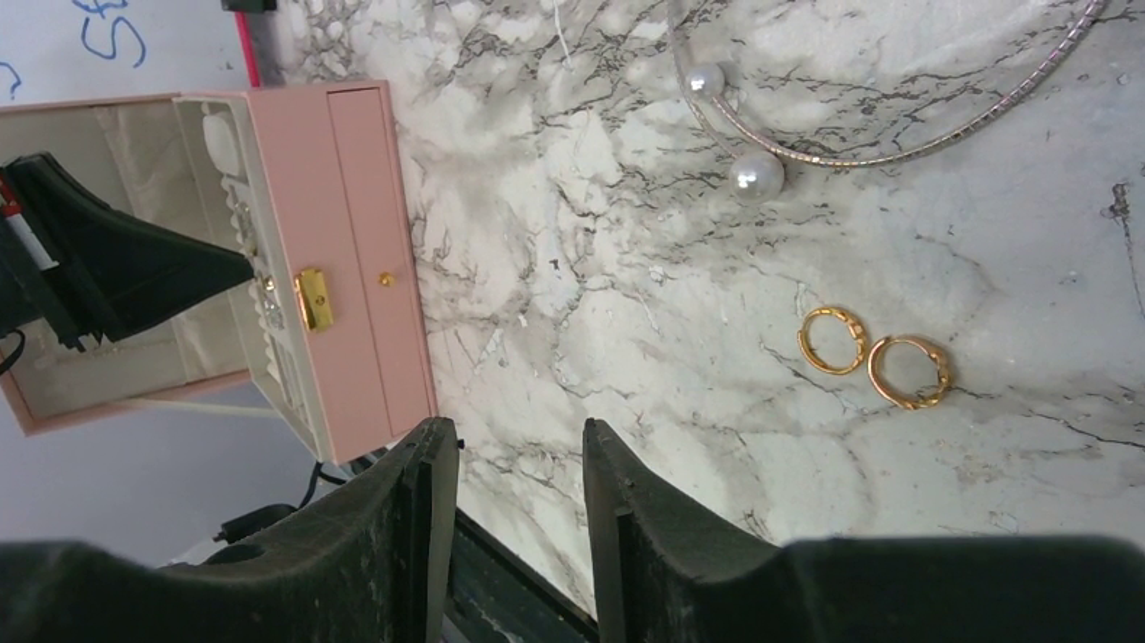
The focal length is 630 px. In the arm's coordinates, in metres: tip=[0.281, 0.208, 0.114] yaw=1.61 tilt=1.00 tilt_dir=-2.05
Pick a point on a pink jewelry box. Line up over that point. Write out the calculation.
Pink jewelry box: at (261, 170)
Going straight down, the gripper lands at: (773, 328)
Error right in the image ≈ -0.258 m
Error up in the image ≈ 0.027 m
Image right, in the arm's axes = (cos(yaw), sin(yaw)) = (cos(1.61), sin(1.61)) = (-0.039, 0.999)
Image up, in the arm's axes = (-sin(yaw), cos(yaw)) = (-0.999, -0.039)
Move = error right × image right + error up × image up = -0.258 × (-0.039, 0.999) + 0.027 × (-0.999, -0.039) = (-0.017, -0.259) m
Goal = tip + move = (0.281, 0.208) + (-0.017, -0.259) = (0.264, -0.051) m
Length of the move = √((-0.017)² + (-0.259)²) = 0.260 m
Lined up before the move (within 0.02 m)? 0.260 ≥ 0.02, so no
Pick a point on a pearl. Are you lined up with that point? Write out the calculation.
Pearl: at (755, 173)
Going straight down, the gripper lands at: (773, 328)
Error right in the image ≈ -0.005 m
Error up in the image ≈ 0.049 m
Image right, in the arm's axes = (cos(yaw), sin(yaw)) = (cos(1.61), sin(1.61)) = (-0.039, 0.999)
Image up, in the arm's axes = (-sin(yaw), cos(yaw)) = (-0.999, -0.039)
Move = error right × image right + error up × image up = -0.005 × (-0.039, 0.999) + 0.049 × (-0.999, -0.039) = (-0.049, -0.007) m
Goal = tip + move = (0.281, 0.208) + (-0.049, -0.007) = (0.232, 0.201) m
Length of the move = √((-0.049)² + (-0.007)²) = 0.049 m
Lined up (within 0.02 m)? 0.049 ≥ 0.02, so no
